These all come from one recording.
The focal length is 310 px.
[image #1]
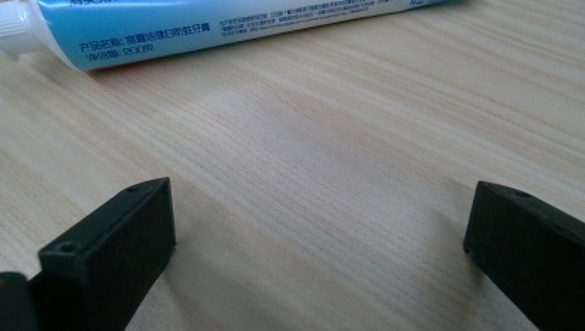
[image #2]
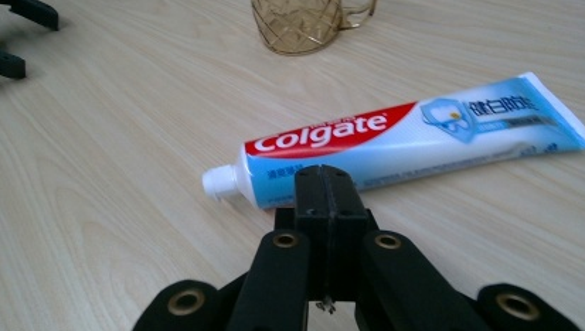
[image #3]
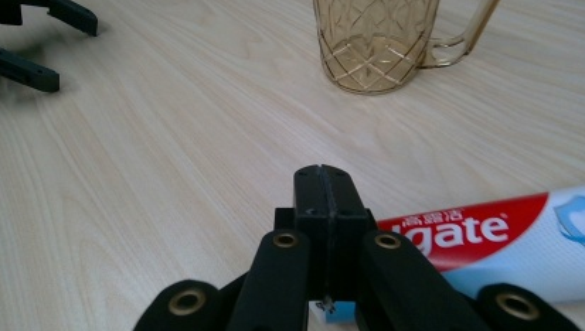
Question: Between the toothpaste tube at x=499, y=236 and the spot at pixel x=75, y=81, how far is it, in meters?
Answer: 0.332 metres

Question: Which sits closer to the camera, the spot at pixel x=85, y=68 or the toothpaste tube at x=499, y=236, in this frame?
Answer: The toothpaste tube at x=499, y=236

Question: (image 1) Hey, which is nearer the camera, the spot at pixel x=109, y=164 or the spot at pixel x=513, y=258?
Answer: The spot at pixel x=513, y=258

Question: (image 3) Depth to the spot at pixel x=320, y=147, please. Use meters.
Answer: 0.193 metres

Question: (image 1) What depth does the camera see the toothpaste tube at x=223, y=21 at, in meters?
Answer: 0.119 metres

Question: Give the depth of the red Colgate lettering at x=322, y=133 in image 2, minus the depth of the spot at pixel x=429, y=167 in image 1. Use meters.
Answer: 0.050 metres

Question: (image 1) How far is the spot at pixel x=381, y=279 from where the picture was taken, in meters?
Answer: 0.092 metres

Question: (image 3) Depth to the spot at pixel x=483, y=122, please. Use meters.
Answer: 0.186 metres

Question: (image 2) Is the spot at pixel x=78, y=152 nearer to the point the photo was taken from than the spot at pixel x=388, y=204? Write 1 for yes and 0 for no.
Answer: 0

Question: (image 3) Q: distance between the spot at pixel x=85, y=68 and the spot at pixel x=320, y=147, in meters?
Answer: 0.241 metres

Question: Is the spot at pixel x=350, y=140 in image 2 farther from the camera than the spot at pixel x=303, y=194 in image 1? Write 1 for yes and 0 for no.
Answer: 1

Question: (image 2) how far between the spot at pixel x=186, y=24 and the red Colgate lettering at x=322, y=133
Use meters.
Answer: 0.226 metres

